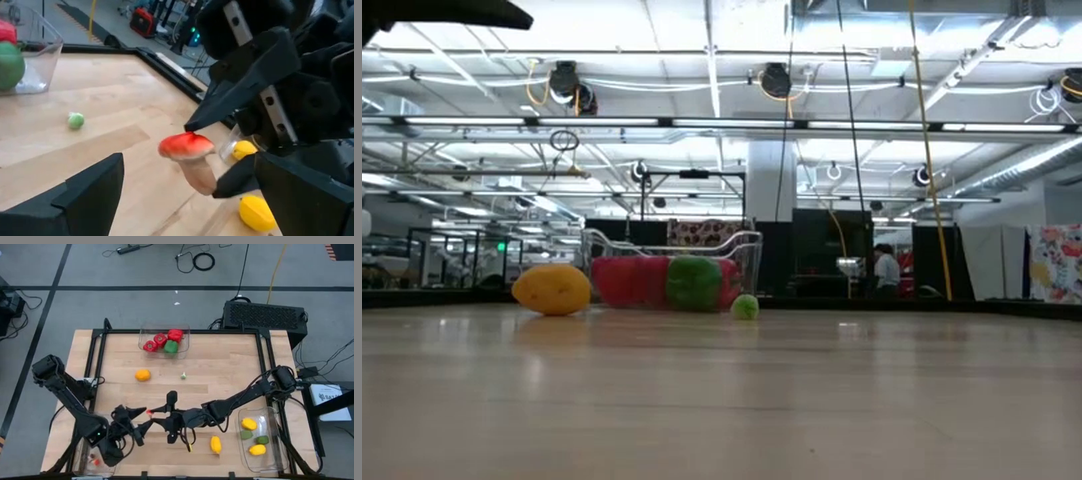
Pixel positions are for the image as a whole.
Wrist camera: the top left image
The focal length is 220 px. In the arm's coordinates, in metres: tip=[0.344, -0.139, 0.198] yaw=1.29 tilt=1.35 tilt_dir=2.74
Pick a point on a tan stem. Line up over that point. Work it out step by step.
Tan stem: pixel (199, 175)
Where the gripper would land: (187, 163)
Offset right in the image: about 0.004 m
Offset up in the image: about -0.008 m
Image right, in the arm's axes = (cos(yaw), sin(yaw)) = (cos(1.29), sin(1.29)) = (0.277, 0.961)
Image up, in the arm's axes = (-sin(yaw), cos(yaw)) = (-0.961, 0.277)
Move = offset right * image right + offset up * image up = 0.004 * (0.277, 0.961) + (-0.008) * (-0.961, 0.277) = (0.009, 0.002) m
New position = tip + move = (0.344, -0.139) + (0.009, 0.002) = (0.353, -0.137) m
Distance to move = sqrt(0.009^2 + 0.002^2) = 0.009 m
Lined up already (within 0.02 m)? 0.009 < 0.02, so yes
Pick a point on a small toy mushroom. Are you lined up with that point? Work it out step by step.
Small toy mushroom: pixel (187, 152)
Where the gripper would land: (187, 163)
Offset right in the image: about -0.007 m
Offset up in the image: about -0.005 m (measured parallel to the ground, though from here the point appears above the landing spot)
Image right, in the arm's axes = (cos(yaw), sin(yaw)) = (cos(1.29), sin(1.29)) = (0.277, 0.961)
Image up, in the arm's axes = (-sin(yaw), cos(yaw)) = (-0.961, 0.277)
Move = offset right * image right + offset up * image up = -0.007 * (0.277, 0.961) + (-0.005) * (-0.961, 0.277) = (0.003, -0.008) m
New position = tip + move = (0.344, -0.139) + (0.003, -0.008) = (0.347, -0.147) m
Distance to move = sqrt(0.003^2 + (-0.008)^2) = 0.009 m
Lined up (within 0.02 m)? 0.009 < 0.02, so yes
